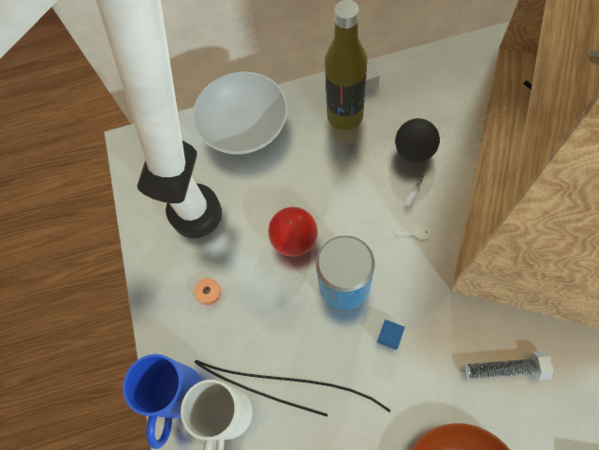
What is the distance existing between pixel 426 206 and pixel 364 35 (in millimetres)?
474

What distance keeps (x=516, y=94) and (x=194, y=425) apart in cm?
69.1

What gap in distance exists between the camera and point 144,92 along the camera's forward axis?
1.547 ft

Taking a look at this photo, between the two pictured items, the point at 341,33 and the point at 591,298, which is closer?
the point at 591,298

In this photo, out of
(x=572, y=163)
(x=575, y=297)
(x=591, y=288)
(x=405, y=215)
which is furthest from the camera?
(x=405, y=215)

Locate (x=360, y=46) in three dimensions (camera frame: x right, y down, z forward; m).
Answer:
(0.083, -0.241, 0.707)

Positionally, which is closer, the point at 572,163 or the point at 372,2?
the point at 572,163

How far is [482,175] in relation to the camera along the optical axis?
2.614 feet

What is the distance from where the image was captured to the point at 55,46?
2092 millimetres

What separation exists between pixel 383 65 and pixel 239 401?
1.951 ft

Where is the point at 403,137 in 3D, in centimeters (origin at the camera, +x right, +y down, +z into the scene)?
(15.5, -13.0, 77.5)

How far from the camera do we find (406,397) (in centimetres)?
69.4

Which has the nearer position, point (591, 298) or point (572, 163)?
point (572, 163)

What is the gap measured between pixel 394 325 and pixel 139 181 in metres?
0.380

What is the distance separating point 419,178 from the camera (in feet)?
2.629

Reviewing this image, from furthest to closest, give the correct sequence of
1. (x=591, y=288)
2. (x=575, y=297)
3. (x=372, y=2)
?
(x=372, y=2)
(x=575, y=297)
(x=591, y=288)

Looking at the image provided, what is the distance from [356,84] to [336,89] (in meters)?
0.030

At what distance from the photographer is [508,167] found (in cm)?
79.9

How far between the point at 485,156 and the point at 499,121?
0.068 meters

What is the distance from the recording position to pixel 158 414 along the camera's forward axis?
61.2 cm

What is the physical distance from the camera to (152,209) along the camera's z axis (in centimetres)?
82.5

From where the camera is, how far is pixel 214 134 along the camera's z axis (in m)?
0.855

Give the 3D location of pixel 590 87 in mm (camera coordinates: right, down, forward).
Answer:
(287, -136, 518)
